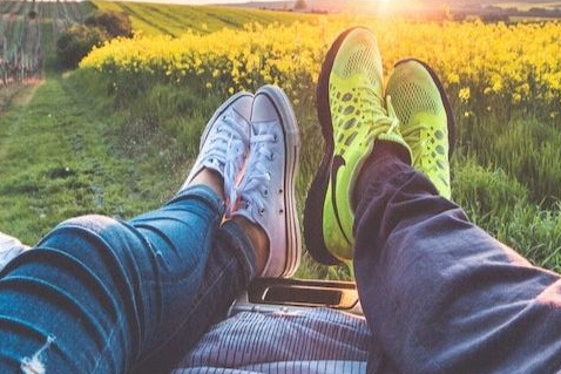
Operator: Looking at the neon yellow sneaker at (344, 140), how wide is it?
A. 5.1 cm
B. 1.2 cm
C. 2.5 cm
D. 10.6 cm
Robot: D
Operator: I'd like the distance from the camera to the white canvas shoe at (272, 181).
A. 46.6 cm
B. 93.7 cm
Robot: B
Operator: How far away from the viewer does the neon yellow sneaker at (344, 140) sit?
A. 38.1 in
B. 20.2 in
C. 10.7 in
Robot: A
